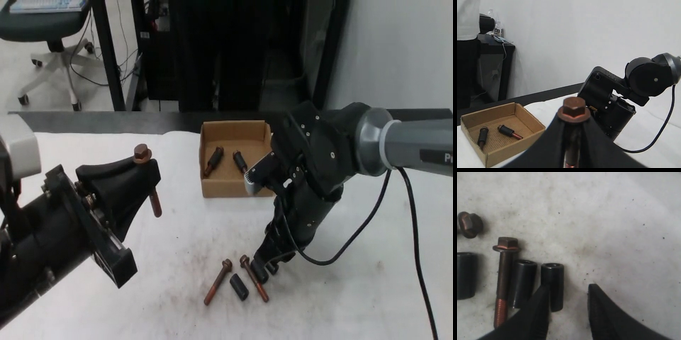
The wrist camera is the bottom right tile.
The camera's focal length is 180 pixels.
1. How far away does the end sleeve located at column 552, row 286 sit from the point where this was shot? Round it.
Around 13 cm.
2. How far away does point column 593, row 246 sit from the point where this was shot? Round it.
Around 14 cm.
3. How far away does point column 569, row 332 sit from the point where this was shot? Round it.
Around 15 cm.
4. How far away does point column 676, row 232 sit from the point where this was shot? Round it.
Around 14 cm.
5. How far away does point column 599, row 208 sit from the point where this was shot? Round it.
Around 14 cm.
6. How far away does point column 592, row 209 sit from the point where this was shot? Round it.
Around 14 cm.
